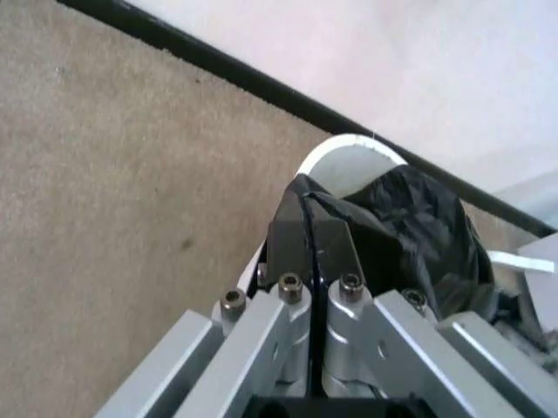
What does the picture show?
A metallic gripper with black fingertips is over a white bin with a black plastic liner, standing on carpet beside a dark strip and a pale surface.
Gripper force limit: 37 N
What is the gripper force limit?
37 N
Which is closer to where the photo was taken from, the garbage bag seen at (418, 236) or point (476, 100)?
the garbage bag seen at (418, 236)
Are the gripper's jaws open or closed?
Closed, or nearly so
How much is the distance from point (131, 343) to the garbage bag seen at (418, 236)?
403 millimeters
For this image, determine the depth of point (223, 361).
65 millimeters
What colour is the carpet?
Beige-brown
